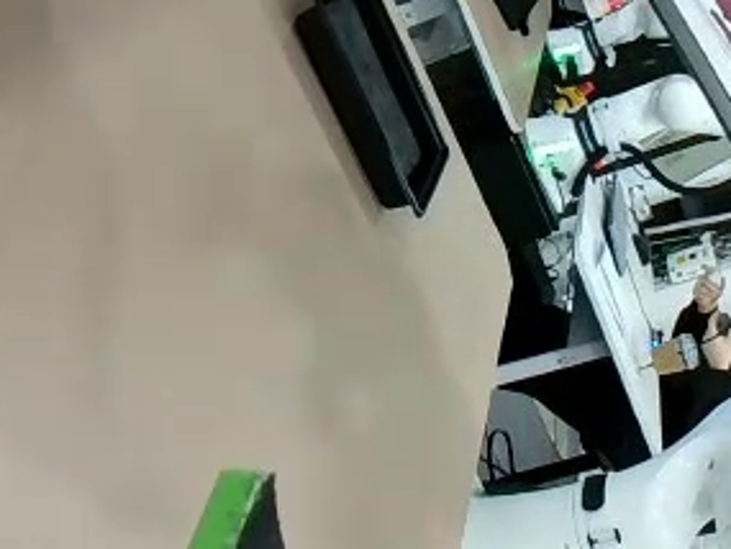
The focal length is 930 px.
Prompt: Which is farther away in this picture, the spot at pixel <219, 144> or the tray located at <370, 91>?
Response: the tray located at <370, 91>

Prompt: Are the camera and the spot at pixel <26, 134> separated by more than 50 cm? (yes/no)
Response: no

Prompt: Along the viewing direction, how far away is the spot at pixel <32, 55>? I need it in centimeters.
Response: about 39.5 cm

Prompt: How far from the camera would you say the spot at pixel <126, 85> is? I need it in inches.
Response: about 18.0 in

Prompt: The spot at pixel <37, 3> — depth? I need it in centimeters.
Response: about 40.6 cm

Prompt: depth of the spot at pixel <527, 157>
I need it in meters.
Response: about 1.878 m

